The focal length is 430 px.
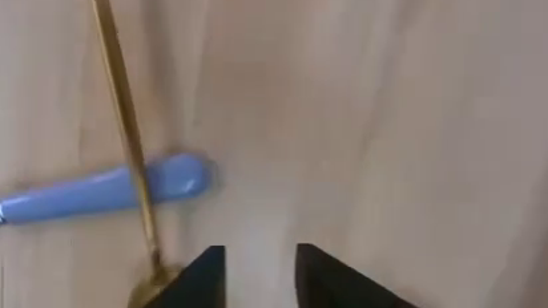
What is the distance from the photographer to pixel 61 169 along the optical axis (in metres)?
0.165

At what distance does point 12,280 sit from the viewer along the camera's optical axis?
0.578 feet

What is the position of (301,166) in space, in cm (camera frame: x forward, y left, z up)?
(16.7, -1.0, -0.5)

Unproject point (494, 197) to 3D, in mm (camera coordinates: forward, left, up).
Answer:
(171, -82, -17)

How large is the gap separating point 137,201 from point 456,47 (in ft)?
0.421

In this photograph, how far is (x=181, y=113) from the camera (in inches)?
6.32

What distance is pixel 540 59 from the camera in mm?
159

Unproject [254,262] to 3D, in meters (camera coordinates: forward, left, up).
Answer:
(0.176, 0.008, -0.045)

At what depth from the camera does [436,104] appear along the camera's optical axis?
16.2cm

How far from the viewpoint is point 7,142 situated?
16.1 centimetres

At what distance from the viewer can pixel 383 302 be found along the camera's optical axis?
74 millimetres

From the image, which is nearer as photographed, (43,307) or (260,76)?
(260,76)

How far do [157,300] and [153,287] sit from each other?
0.386 feet

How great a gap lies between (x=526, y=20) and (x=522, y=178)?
5.5 centimetres

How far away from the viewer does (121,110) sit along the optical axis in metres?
0.159

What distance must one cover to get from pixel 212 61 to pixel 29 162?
0.276 ft

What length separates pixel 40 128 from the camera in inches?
6.32

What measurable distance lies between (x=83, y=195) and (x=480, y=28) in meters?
0.157
